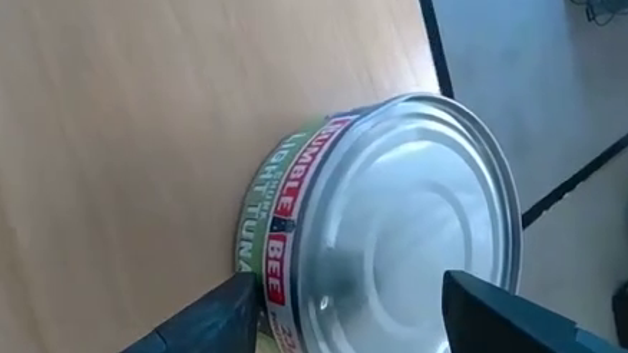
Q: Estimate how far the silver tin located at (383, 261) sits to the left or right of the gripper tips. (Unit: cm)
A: right 0.7
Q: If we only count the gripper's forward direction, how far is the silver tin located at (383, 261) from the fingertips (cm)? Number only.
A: 1.2
